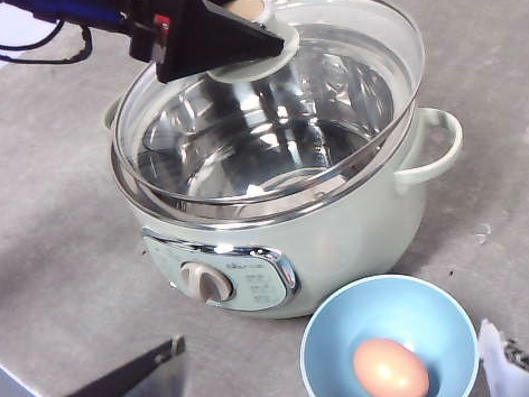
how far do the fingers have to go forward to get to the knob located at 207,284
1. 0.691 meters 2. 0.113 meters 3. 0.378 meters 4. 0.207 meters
4
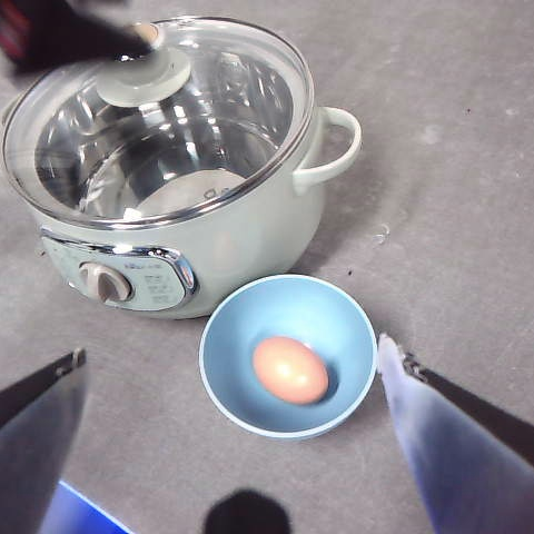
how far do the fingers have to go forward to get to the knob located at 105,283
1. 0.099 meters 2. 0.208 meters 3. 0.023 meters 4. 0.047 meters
2
